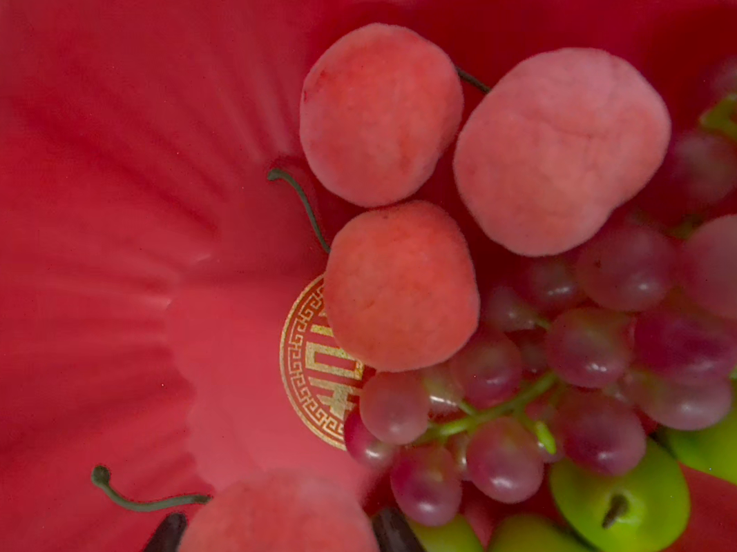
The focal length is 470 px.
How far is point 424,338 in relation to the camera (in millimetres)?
117

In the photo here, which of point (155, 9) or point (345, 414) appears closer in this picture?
point (155, 9)

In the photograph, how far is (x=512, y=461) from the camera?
0.413 ft

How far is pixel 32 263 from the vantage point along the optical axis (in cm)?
11.3

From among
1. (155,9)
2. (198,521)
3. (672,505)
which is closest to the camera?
(198,521)

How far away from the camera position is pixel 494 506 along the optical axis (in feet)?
0.479

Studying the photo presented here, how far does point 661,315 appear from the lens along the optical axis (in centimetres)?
11.3

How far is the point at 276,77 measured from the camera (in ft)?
0.426

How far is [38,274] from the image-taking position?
11.4 centimetres

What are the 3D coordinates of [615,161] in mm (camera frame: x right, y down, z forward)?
(48, -22, 103)

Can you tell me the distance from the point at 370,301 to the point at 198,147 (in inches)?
2.63

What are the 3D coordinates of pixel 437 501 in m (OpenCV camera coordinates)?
(0.017, 0.057, 0.131)

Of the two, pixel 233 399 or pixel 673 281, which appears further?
pixel 233 399

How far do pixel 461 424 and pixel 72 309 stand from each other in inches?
4.56

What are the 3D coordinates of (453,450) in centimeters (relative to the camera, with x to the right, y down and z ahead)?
(2.2, 4.5, 13.6)

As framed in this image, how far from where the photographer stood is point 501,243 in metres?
0.119

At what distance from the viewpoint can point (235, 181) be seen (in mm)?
142

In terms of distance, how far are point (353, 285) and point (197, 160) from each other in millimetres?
60

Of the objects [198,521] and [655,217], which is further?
[655,217]

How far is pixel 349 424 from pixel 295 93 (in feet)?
0.307

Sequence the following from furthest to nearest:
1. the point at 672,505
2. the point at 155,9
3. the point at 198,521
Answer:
the point at 672,505 > the point at 155,9 > the point at 198,521

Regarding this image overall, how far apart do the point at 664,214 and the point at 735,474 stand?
0.061m

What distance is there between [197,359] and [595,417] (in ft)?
0.367
